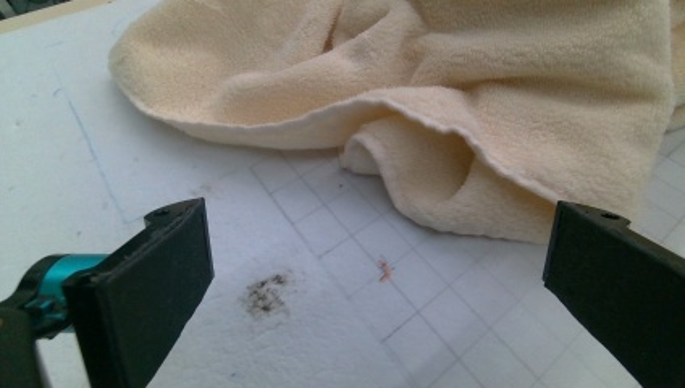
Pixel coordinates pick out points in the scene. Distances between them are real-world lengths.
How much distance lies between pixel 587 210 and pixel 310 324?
0.111 m

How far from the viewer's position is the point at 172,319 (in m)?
0.075

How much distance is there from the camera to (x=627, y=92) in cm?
15.0

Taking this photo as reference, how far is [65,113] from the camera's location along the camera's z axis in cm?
23.3

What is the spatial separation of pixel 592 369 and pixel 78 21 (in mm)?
434

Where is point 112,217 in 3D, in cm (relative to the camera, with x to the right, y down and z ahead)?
(-12.2, 1.2, 18.4)

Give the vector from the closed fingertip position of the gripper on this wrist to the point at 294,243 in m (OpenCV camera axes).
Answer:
(-0.033, 0.017, 0.060)

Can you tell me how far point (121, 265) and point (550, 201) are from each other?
0.153m

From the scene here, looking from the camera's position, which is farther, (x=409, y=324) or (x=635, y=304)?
(x=409, y=324)

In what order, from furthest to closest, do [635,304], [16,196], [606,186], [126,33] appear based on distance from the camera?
[126,33]
[16,196]
[606,186]
[635,304]

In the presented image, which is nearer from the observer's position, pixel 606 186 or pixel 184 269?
pixel 184 269

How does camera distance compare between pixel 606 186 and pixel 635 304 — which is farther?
pixel 606 186

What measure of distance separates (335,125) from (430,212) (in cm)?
6.5

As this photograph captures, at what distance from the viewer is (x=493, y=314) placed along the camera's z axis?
152 millimetres

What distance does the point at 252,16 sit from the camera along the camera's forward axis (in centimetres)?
22.7

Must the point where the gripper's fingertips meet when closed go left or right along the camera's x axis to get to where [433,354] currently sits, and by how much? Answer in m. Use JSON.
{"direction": "right", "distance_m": 0.028}

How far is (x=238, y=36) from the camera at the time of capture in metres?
0.228

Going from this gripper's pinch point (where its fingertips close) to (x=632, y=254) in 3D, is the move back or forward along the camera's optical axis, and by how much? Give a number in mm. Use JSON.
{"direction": "back", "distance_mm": 43}

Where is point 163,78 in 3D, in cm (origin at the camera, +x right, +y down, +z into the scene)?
(-11.2, -7.2, 21.7)

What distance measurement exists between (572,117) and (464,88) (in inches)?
1.98

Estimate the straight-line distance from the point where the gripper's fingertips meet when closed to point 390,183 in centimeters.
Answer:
6.8

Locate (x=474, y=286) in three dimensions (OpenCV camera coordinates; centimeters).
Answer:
(6.0, 4.2, 15.9)

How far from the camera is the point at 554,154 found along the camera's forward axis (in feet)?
0.492

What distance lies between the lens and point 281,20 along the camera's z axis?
230 millimetres

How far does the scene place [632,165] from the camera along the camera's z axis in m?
0.143

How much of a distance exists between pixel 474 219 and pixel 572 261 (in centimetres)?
8.0

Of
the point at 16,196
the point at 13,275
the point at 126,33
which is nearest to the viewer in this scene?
the point at 13,275
